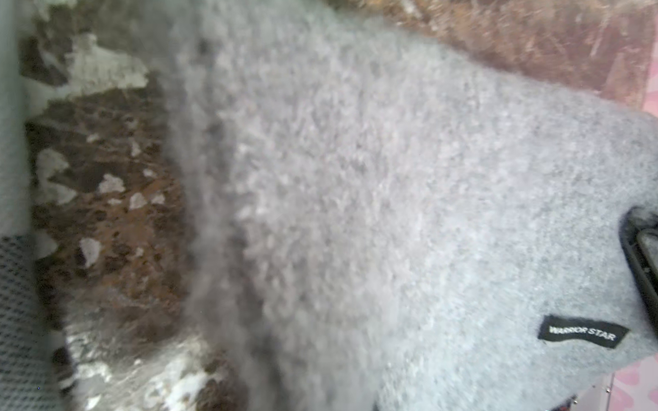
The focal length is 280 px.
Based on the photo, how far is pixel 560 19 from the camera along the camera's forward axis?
0.227 meters

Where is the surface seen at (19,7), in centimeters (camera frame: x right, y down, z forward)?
(-8.4, -5.0, 7.9)

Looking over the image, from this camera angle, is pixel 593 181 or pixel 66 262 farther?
pixel 593 181

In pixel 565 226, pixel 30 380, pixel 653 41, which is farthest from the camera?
pixel 653 41

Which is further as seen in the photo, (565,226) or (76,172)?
(565,226)

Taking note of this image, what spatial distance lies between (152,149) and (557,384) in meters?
0.255

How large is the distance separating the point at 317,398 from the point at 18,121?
12.1cm

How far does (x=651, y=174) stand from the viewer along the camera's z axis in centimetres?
20.6

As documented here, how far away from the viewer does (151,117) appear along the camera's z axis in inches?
3.86

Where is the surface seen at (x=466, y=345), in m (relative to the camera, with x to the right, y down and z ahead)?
(0.069, 0.065, 0.139)

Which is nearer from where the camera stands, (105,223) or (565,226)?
(105,223)

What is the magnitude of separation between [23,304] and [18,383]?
0.020m

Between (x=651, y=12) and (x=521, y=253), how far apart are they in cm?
41.2

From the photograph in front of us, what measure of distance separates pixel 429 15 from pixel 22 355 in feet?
0.681

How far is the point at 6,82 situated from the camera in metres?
0.079

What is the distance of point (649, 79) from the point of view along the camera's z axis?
36.4 centimetres

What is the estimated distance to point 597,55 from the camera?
273mm

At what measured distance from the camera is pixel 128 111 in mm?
94

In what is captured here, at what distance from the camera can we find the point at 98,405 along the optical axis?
10.1 cm

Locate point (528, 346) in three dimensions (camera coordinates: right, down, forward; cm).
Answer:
(11.8, 7.8, 16.4)

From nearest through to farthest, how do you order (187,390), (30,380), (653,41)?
(30,380) < (187,390) < (653,41)

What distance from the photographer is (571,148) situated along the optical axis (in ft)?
0.573

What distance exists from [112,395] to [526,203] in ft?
0.658
